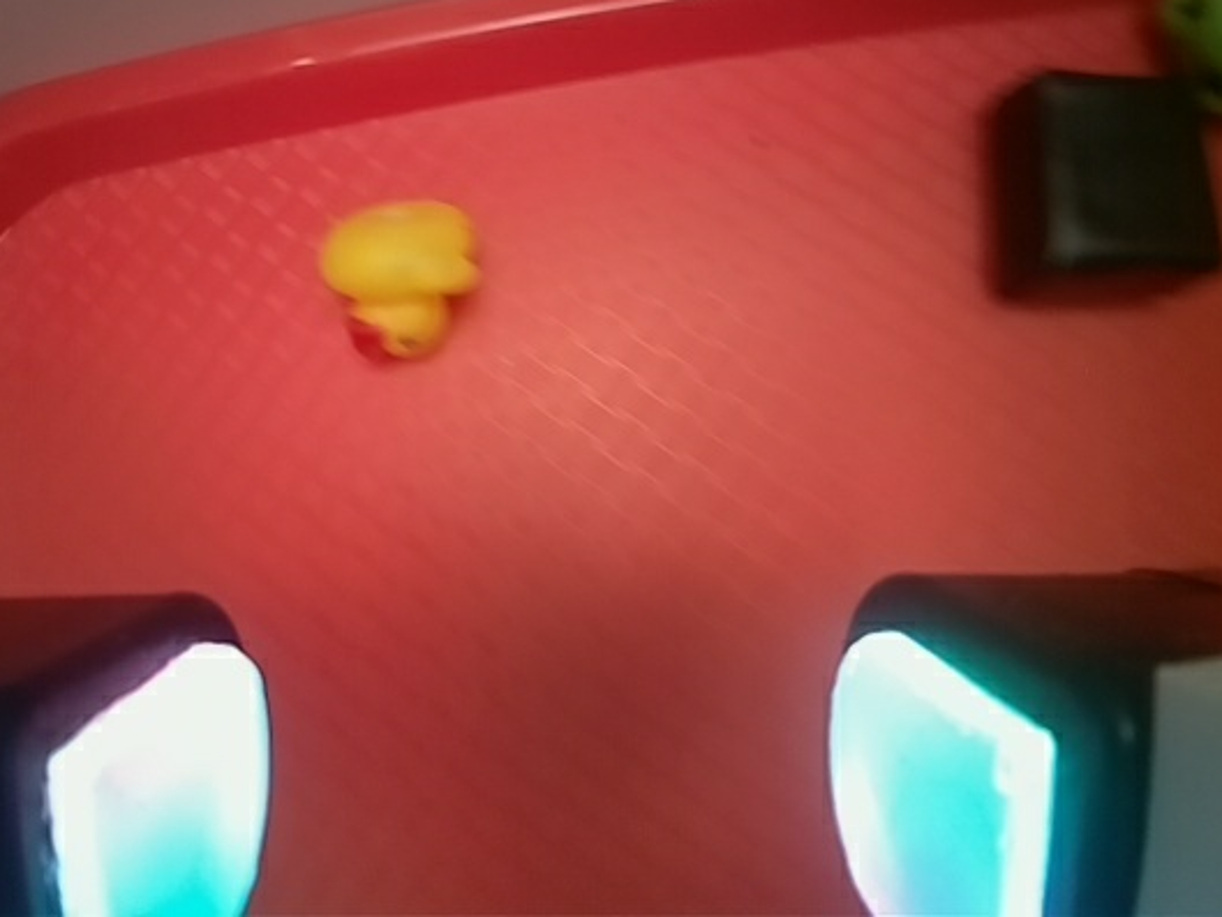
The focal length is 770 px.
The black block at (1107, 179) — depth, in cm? About 14.9 cm.
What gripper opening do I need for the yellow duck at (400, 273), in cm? 3.1 cm
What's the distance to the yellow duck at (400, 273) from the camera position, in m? 0.152 m from the camera.
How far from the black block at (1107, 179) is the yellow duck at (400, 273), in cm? Roughly 14.7 cm in a straight line.
